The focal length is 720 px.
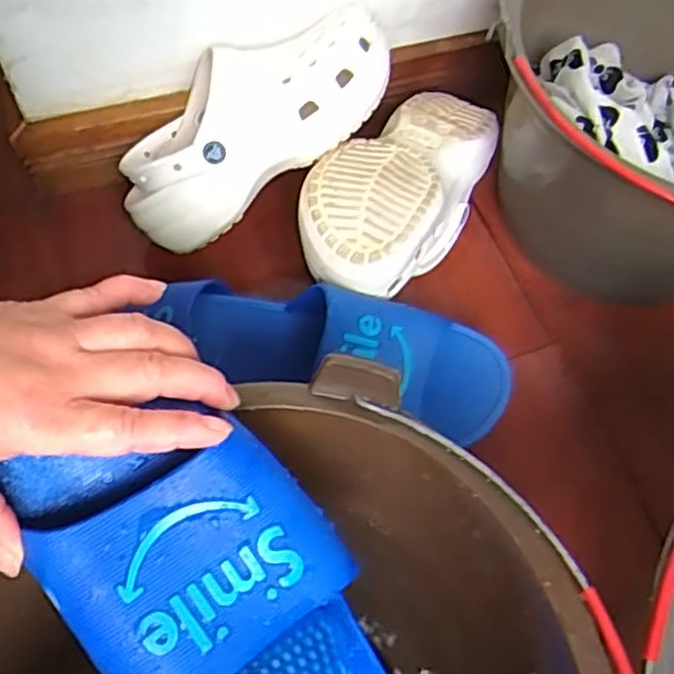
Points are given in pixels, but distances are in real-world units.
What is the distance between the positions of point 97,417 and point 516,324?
40.2 cm

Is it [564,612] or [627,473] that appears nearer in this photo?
[564,612]

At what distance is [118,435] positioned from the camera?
0.27 meters

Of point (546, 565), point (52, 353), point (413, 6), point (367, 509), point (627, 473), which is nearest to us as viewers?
point (52, 353)

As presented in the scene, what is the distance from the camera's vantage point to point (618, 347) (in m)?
0.60

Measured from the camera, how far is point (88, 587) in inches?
10.73

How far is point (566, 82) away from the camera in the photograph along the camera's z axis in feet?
1.70

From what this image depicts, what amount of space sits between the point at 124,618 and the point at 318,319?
0.884ft

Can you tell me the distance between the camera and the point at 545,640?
310mm

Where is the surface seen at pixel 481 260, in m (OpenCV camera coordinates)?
(0.125, -0.067, 0.621)

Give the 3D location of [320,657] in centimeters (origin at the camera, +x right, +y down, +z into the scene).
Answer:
(-0.8, 14.8, 33.1)

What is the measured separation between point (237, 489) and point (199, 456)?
2.1 cm

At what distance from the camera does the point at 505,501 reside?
12.58 inches

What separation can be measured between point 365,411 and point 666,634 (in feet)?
0.53

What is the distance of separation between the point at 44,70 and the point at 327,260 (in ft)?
0.87

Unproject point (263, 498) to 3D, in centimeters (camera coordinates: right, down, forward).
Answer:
(-3.1, 6.7, 29.8)

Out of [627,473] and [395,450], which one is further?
[627,473]

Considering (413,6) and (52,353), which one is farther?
(413,6)

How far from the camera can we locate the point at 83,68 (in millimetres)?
548

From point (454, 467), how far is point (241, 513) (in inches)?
3.95

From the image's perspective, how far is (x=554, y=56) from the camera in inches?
21.62

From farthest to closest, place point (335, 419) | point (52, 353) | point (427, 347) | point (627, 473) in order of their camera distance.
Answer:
1. point (627, 473)
2. point (427, 347)
3. point (335, 419)
4. point (52, 353)

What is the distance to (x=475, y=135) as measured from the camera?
23.04 inches
